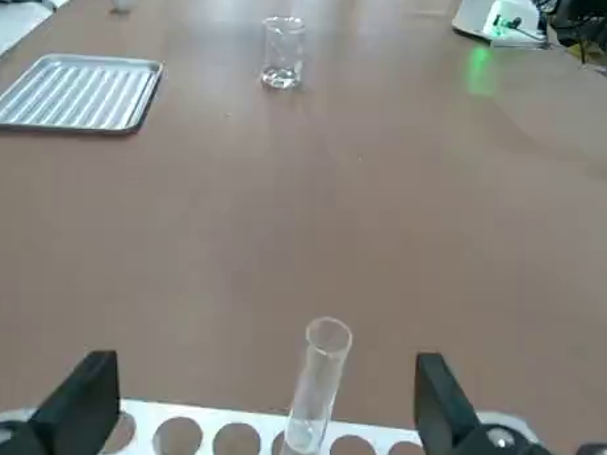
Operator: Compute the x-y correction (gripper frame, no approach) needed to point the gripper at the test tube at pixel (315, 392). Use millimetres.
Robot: Right 15 mm / down 37 mm.
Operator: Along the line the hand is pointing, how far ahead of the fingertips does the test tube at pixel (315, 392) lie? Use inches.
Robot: 1.9 in.
